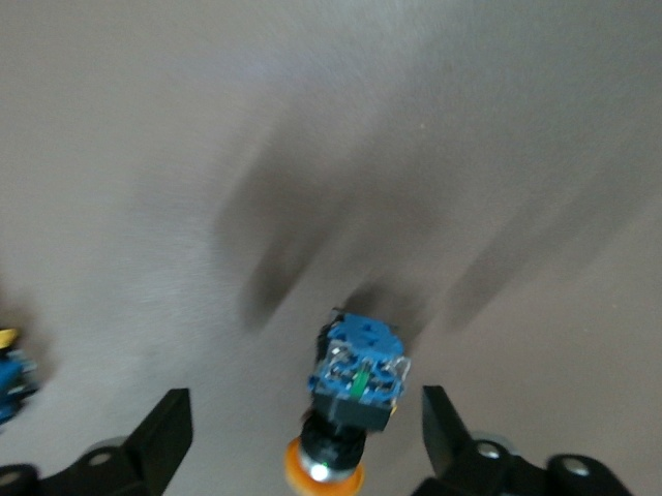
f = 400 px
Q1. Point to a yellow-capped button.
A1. column 358, row 376

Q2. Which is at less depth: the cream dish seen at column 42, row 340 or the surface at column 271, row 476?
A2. This image doesn't seem to have a cream dish in it.

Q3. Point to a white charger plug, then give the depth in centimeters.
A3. I can't tell, because I don't see any white charger plug.

